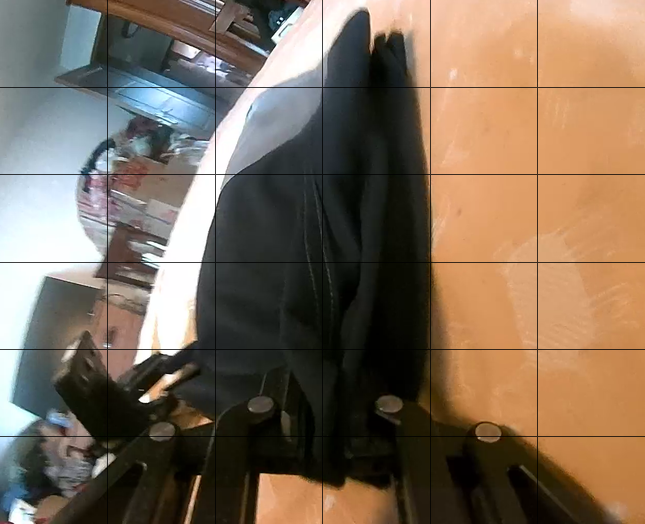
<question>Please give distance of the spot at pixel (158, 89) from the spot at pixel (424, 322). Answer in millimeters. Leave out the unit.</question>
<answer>3125</answer>
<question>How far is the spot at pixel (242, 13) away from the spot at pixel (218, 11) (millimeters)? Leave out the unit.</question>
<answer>182</answer>
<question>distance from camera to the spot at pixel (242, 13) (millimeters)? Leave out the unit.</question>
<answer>1457</answer>
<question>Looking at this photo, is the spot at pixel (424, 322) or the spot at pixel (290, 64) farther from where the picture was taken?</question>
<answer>spot at pixel (290, 64)</answer>
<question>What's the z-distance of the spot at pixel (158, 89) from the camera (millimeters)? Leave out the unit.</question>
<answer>2301</answer>
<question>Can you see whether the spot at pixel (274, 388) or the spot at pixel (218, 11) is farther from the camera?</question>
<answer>spot at pixel (218, 11)</answer>
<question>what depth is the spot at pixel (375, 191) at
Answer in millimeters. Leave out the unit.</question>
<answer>116</answer>
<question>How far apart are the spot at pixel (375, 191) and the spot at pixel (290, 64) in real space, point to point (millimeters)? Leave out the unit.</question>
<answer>509</answer>
